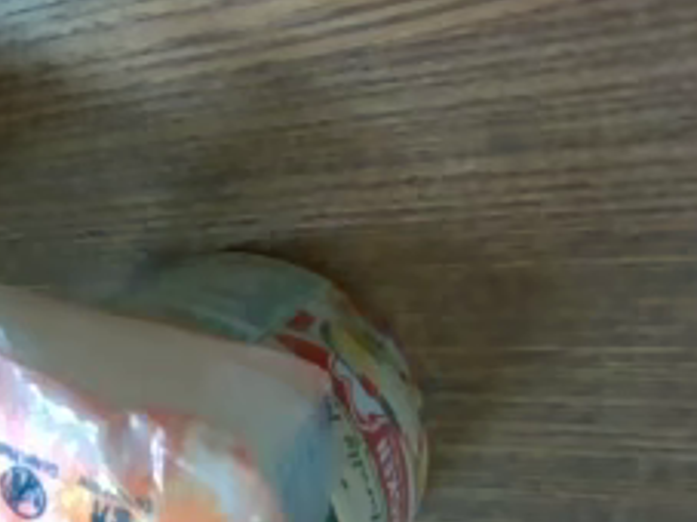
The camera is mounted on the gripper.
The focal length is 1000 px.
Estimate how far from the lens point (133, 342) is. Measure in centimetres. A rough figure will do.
Around 9 centimetres.
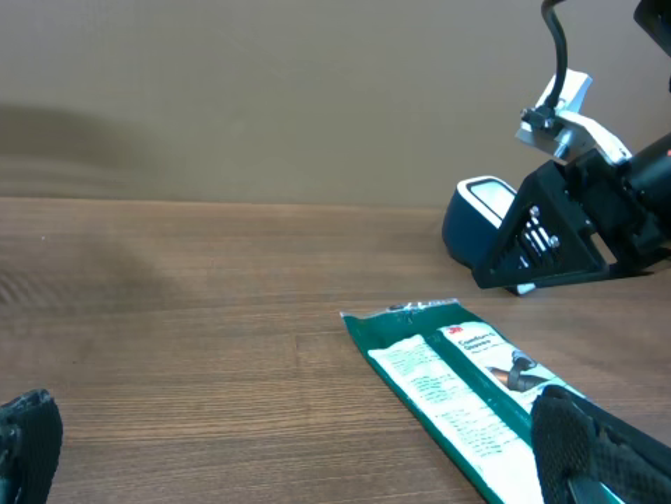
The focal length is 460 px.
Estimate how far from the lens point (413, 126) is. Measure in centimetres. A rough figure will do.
Around 63 centimetres.
